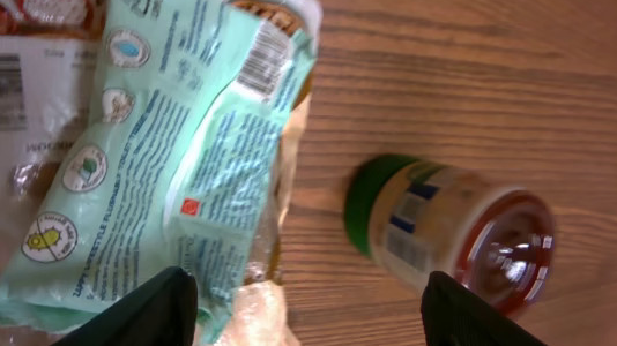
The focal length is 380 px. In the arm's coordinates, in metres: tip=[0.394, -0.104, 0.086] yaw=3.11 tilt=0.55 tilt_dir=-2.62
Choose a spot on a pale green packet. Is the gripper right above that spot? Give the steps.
Pale green packet: pixel (151, 207)
Where the gripper would land: (241, 224)
Gap right in the image ≈ -0.030 m
Gap up in the image ≈ 0.012 m
Image right, in the arm's axes = (cos(yaw), sin(yaw)) = (cos(3.11), sin(3.11)) = (-1.000, 0.032)
Image up, in the arm's axes = (-sin(yaw), cos(yaw)) = (-0.032, -1.000)
Move = gap right · image right + gap up · image up = -0.030 · (-1.000, 0.032) + 0.012 · (-0.032, -1.000) = (0.030, -0.013) m
Goal = tip + move = (0.394, -0.104) + (0.030, -0.013) = (0.424, -0.117) m
Distance to move = √(0.030² + (-0.013)²) = 0.033 m
Lined up (within 0.02 m)? 0.033 ≥ 0.02, so no
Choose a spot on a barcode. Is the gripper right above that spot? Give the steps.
Barcode: pixel (0, 115)
Where the gripper would land: (241, 224)
Gap right in the image ≈ -0.070 m
Gap up in the image ≈ 0.042 m
Image right, in the arm's axes = (cos(yaw), sin(yaw)) = (cos(3.11), sin(3.11)) = (-1.000, 0.032)
Image up, in the arm's axes = (-sin(yaw), cos(yaw)) = (-0.032, -1.000)
Move = gap right · image right + gap up · image up = -0.070 · (-1.000, 0.032) + 0.042 · (-0.032, -1.000) = (0.069, -0.044) m
Goal = tip + move = (0.394, -0.104) + (0.069, -0.044) = (0.463, -0.148) m
Distance to move = √(0.069² + (-0.044)²) = 0.082 m
Lined up (within 0.02 m)? 0.082 ≥ 0.02, so no
